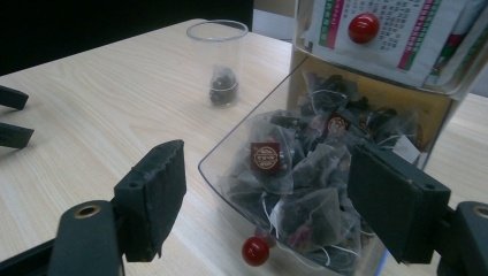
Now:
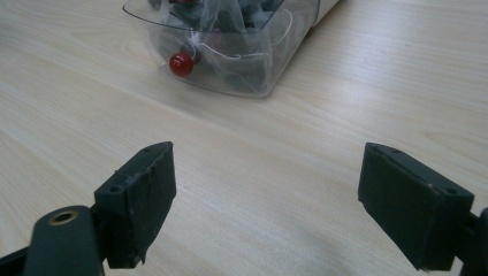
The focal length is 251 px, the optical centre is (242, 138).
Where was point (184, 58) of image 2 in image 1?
[260, 246]
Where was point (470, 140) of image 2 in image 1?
out of view
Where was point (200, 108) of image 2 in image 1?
out of view
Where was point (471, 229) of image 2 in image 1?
on the gripper
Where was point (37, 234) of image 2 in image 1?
on the gripper
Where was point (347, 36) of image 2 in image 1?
hidden
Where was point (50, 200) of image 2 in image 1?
out of view
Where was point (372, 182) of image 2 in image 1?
on the gripper
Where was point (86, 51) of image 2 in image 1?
[142, 156]
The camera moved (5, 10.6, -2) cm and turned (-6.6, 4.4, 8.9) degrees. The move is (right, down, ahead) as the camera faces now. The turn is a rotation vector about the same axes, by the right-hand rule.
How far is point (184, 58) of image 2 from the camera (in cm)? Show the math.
In image 1: (260, 246)
Lens distortion: small
With the camera's turn undone = (260, 246) rotated by (6.6, -4.4, -8.9) degrees = (254, 211)
Disparity in y = 211 - 58 = 153 px
Pixels from centre = 211 - 138 = 73 px
Depth = (focal length * move down - pixels from centre * move ahead) / disparity = (251 * 10.6 - 73 * (-2)) / 153 = (2660.6 - (-146)) / 153 = 2806.6 / 153 = 18.3 cm
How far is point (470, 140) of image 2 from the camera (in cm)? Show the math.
In image 1: out of view, so can't triangulate
Depth ≈ 16.2 cm
